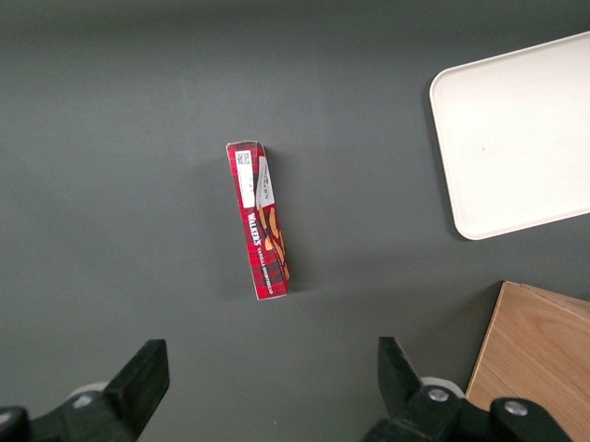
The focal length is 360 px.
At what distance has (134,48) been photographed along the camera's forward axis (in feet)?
1.776

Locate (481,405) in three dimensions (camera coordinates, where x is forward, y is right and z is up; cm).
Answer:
(55.5, 29.3, -29.0)

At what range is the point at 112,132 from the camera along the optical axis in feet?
1.828

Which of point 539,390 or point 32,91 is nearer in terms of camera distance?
point 539,390

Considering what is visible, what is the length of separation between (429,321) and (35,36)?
0.752 m

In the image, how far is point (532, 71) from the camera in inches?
21.15

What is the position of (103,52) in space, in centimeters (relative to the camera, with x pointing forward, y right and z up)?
(54.3, -28.8, 25.4)

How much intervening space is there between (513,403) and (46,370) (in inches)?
28.80

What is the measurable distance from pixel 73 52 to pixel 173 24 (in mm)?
158

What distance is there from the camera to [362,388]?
0.603 meters

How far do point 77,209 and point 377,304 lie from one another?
50.5 centimetres

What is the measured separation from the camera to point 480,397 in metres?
0.561

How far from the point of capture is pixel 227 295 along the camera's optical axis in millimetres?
587

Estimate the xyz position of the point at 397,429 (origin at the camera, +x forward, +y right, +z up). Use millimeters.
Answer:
(82, 24, -48)

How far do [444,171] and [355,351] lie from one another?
0.325 meters

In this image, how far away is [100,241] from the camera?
57.8 cm

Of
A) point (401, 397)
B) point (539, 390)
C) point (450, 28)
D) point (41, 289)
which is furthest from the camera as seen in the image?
point (41, 289)

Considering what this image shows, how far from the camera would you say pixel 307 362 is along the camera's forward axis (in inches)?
23.59

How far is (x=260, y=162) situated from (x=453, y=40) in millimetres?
344

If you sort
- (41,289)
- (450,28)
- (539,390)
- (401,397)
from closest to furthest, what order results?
(401,397), (539,390), (450,28), (41,289)

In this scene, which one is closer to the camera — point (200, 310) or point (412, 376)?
point (412, 376)

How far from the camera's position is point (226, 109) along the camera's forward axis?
55.1cm

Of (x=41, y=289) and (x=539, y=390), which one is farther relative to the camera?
(x=41, y=289)
